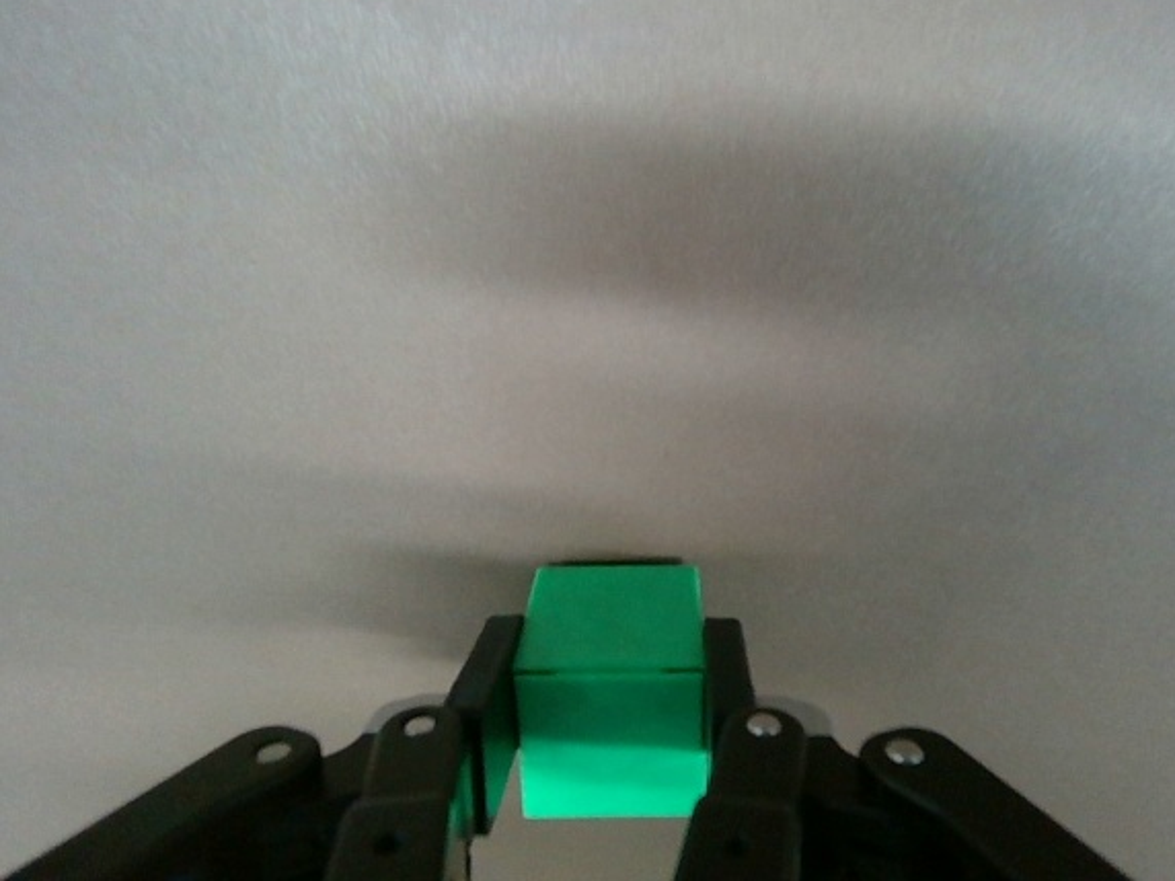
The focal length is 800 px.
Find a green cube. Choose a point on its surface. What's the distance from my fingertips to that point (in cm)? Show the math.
Where the fingertips would meet: pixel (613, 697), depth: about 16.4 cm
Green cube: pixel (600, 699), depth: about 13.8 cm
Ahead = object depth - fingertip depth = 13.8 - 16.4 = -2.6 cm
Right of the fingertips: about -0.1 cm
Down from the fingertips: about -1.0 cm
Straight-line distance = sqrt(ahead^2 + right^2 + down^2) = sqrt((-2.6)^2 + (-0.1)^2 + (-1.0)^2) = 2.8 cm
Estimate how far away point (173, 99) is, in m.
0.145
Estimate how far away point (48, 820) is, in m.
0.196
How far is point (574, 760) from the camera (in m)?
0.141
